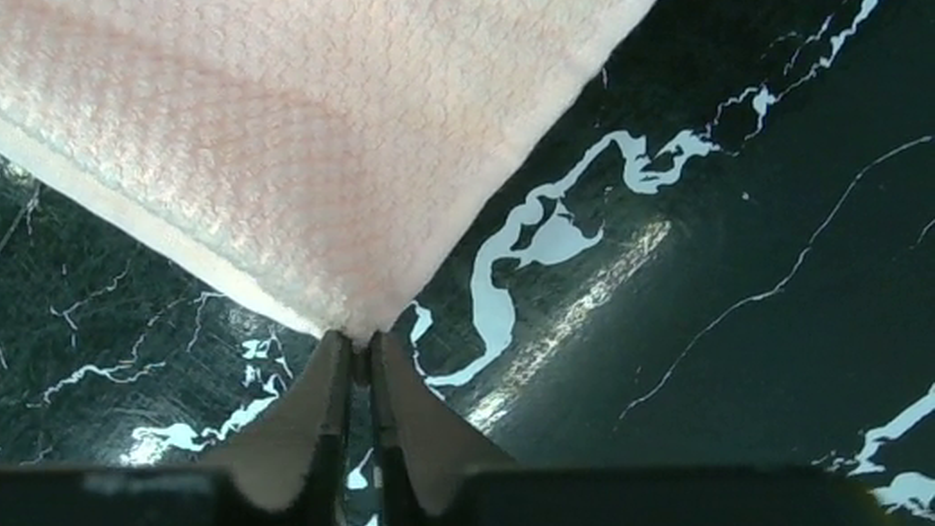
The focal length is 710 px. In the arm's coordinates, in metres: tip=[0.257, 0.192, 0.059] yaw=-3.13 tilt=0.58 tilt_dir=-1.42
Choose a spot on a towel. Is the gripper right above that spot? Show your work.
Towel: pixel (279, 42)
Where the gripper would land: (360, 345)
Error right in the image ≈ -0.018 m
Error up in the image ≈ 0.062 m
Image right, in the arm's axes = (cos(yaw), sin(yaw)) = (cos(-3.13), sin(-3.13)) = (-1.000, -0.012)
Image up, in the arm's axes = (-sin(yaw), cos(yaw)) = (0.012, -1.000)
Move = error right × image right + error up × image up = -0.018 × (-1.000, -0.012) + 0.062 × (0.012, -1.000) = (0.019, -0.062) m
New position = tip + move = (0.257, 0.192) + (0.019, -0.062) = (0.276, 0.130) m
Distance to move = √(0.019² + (-0.062)²) = 0.065 m
Lined up (within 0.02 m)? 0.065 ≥ 0.02, so no
